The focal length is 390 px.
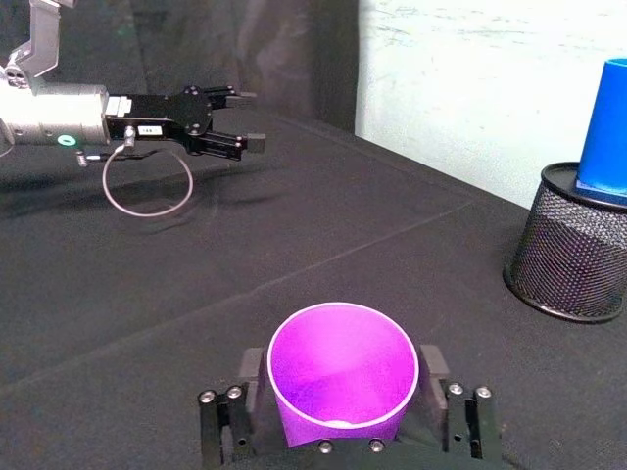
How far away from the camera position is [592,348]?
27.2cm

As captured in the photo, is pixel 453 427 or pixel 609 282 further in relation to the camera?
pixel 609 282

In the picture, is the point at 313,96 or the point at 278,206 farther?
the point at 313,96

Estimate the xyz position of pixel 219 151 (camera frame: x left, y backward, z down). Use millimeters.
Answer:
(92, -382, -84)

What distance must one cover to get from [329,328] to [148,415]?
136 millimetres

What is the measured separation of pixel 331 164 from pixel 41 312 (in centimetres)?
40.0

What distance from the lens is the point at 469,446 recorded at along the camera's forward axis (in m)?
0.121

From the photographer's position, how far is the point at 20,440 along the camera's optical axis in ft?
0.699

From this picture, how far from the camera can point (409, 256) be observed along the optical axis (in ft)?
1.216

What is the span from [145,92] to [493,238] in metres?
0.680

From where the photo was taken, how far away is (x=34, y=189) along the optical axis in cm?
48.4

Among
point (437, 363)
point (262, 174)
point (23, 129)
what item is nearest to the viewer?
point (437, 363)

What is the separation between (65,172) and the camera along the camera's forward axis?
531mm

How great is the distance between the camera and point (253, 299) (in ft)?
1.034

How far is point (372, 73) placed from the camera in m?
1.004

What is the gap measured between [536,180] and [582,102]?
0.485ft

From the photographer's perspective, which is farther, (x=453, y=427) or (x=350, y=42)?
(x=350, y=42)

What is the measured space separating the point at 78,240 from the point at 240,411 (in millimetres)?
333

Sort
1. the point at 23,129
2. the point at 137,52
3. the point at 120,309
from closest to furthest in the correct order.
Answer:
the point at 120,309 < the point at 23,129 < the point at 137,52

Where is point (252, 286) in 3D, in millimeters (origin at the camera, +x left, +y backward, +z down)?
(51, -329, 43)

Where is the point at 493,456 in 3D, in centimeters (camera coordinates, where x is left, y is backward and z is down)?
(-5.5, -11.7, 6.8)

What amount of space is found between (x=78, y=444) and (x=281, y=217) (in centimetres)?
27.4

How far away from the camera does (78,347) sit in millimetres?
270
